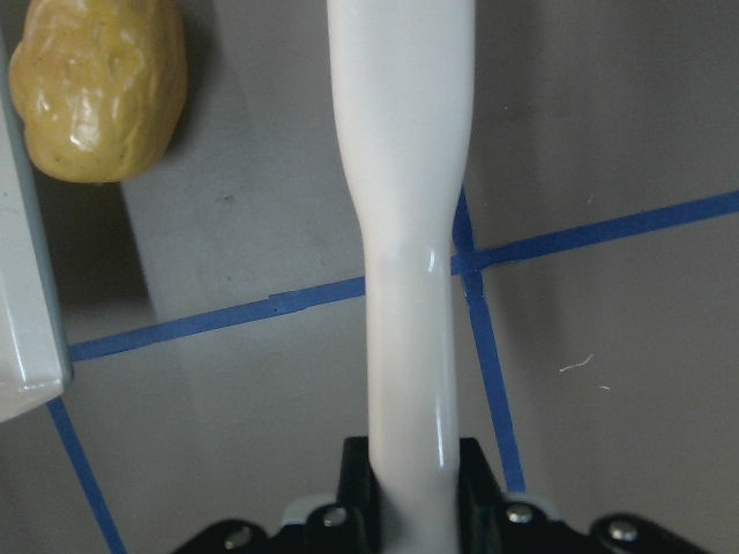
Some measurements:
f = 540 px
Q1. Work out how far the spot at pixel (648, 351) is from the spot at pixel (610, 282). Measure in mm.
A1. roughly 42 mm

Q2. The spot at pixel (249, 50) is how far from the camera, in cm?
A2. roughly 24.1 cm

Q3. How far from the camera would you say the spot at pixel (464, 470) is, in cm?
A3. roughly 13.8 cm

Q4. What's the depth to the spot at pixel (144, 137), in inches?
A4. roughly 8.6 in

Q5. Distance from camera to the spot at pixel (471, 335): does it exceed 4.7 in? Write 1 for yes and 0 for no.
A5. 1

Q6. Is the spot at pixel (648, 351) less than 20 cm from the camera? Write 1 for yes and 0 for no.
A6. 0

